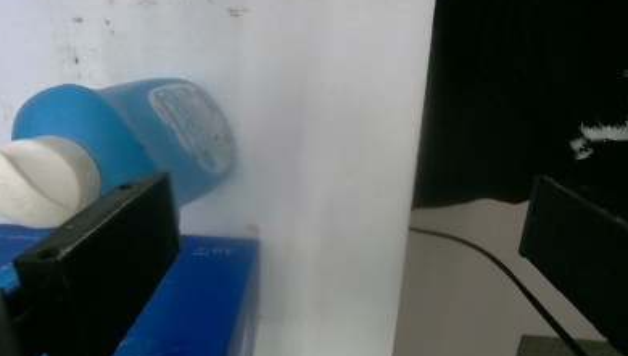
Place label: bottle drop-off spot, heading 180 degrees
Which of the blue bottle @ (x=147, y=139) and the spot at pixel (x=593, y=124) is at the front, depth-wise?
Should be the blue bottle @ (x=147, y=139).
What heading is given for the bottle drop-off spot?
180 degrees
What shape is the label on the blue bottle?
Oval
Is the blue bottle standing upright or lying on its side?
The bottle is lying on its side.
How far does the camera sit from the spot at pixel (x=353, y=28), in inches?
About 11.1 inches.
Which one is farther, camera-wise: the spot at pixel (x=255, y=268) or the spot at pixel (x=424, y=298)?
The spot at pixel (x=424, y=298) is the farther one.
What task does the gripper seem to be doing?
Reaching toward items on a white surface
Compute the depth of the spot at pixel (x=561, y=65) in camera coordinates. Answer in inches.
Somewhere near 13.0 inches.
